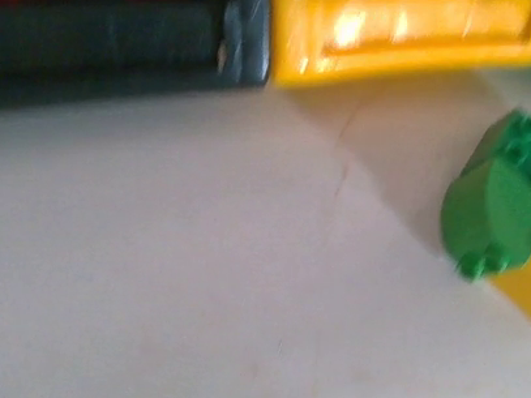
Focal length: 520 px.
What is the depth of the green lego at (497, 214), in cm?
19.3
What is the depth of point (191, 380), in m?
0.168
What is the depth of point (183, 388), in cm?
16.6
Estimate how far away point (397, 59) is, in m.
0.180
